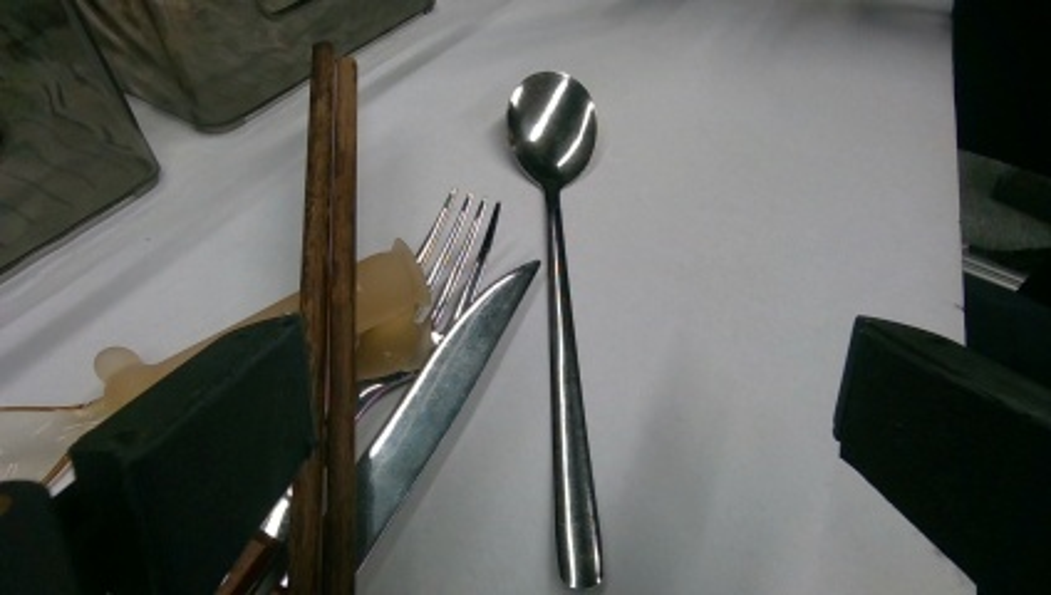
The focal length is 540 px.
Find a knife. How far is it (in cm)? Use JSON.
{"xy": [395, 457], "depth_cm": 12.9}
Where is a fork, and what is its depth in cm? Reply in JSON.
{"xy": [442, 264], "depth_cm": 17.3}
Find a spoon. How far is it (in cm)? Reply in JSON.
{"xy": [554, 105], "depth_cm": 20.7}
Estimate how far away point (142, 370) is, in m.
0.126
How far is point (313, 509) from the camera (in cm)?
9.5
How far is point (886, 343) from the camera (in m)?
0.075
